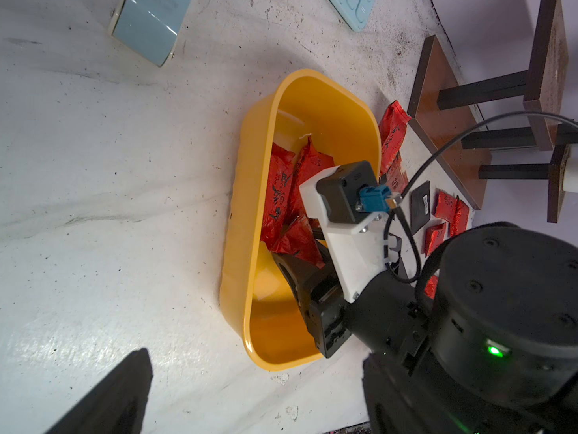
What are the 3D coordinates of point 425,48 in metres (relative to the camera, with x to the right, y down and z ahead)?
(0.238, -0.278, 0.497)

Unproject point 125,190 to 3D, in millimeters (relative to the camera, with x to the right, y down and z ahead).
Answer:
(-126, -19, 193)

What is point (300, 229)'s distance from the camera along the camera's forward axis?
0.280 meters

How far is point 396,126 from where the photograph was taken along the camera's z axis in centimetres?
39.3

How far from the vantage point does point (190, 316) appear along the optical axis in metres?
0.239

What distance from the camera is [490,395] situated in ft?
0.446

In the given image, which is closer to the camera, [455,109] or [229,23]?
[229,23]

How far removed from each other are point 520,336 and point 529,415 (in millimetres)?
52

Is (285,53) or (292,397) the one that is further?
(292,397)

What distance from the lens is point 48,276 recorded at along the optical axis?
164mm

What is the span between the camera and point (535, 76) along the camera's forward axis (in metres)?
0.374

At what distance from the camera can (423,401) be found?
77 millimetres

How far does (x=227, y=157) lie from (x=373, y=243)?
149mm

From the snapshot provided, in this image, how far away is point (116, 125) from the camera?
0.606 ft

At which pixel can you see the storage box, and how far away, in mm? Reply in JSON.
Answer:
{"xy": [240, 211], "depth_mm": 226}

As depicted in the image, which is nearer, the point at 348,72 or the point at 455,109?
the point at 348,72

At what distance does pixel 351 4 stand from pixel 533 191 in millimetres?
714

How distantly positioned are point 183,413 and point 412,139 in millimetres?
516
